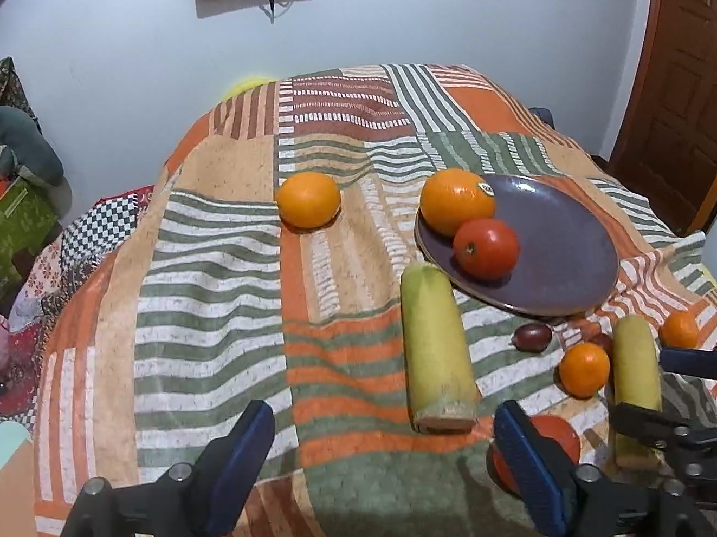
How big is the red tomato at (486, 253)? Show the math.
True span ≈ 4.7 cm
Edge pixels: (486, 218), (486, 280)
Span in pixels = 280 − 218 = 62 px
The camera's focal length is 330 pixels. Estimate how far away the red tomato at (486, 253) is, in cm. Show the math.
Distance from the camera = focal length × true span ÷ span in pixels = 330 × 4.7 ÷ 62 = 25.0 cm
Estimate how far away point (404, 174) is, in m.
0.375
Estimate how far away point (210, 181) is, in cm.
31.1
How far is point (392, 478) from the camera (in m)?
0.148
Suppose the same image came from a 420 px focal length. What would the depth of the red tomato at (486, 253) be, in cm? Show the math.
Distance from the camera = focal length × true span ÷ span in pixels = 420 × 4.7 ÷ 62 = 31.8 cm
